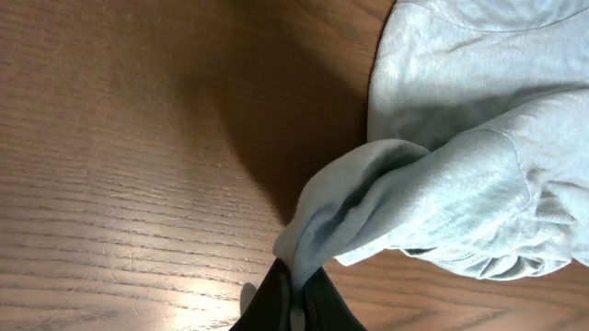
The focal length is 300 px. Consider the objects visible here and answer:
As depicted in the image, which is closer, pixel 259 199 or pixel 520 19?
pixel 259 199

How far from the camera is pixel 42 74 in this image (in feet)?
0.473

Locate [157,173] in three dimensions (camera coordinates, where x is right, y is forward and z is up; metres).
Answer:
(-0.077, 0.164, -0.004)

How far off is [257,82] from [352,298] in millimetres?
159

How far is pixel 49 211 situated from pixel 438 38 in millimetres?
258

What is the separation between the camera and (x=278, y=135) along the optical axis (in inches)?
7.18

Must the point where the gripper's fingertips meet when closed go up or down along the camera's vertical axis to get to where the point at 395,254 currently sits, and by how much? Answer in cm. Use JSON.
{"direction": "down", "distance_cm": 3.1}

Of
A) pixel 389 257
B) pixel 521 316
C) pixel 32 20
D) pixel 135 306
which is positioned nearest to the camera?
pixel 32 20

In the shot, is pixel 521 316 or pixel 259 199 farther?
pixel 521 316

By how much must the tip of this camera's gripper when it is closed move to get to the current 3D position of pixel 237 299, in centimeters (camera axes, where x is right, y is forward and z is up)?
(-3.6, 9.0, -4.9)

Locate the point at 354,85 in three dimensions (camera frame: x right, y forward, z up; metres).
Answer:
(0.037, 0.194, 0.053)

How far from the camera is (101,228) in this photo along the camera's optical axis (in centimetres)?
15.9

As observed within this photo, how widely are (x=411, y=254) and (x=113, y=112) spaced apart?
0.204 metres

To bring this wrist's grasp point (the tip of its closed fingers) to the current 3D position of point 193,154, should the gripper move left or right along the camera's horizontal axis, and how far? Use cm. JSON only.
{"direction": "left", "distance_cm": 5.8}

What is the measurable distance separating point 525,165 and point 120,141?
285mm

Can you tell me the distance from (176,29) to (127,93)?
0.043 m

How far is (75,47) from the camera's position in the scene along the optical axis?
147mm

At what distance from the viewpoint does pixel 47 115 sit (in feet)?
0.481

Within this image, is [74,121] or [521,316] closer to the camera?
[74,121]

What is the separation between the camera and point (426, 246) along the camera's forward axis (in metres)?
0.201

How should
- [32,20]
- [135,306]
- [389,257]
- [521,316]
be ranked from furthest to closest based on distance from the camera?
[521,316]
[389,257]
[135,306]
[32,20]

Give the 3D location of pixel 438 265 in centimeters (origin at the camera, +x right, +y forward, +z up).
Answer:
(10.5, 22.1, -7.4)

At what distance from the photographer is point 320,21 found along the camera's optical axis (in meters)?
0.183

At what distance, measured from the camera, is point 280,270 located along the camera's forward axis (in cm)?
8.2

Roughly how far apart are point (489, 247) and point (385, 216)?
112 mm

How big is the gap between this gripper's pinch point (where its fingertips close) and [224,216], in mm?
93

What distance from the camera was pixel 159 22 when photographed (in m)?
0.157
